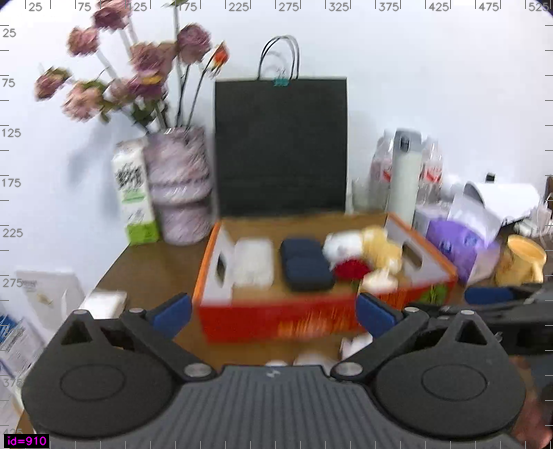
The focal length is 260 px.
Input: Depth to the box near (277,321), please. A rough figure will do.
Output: 266 mm
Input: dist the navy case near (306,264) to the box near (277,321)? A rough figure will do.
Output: 134 mm
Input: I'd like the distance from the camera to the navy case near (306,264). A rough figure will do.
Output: 384 mm
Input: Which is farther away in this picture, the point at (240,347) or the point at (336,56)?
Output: the point at (336,56)
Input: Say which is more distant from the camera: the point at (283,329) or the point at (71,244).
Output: the point at (71,244)
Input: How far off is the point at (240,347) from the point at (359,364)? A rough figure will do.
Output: 249 mm
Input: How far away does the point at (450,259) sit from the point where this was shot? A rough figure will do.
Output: 377 mm
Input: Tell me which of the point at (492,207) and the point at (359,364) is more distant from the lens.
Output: the point at (492,207)
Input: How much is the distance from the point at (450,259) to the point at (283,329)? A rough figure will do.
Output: 322 mm
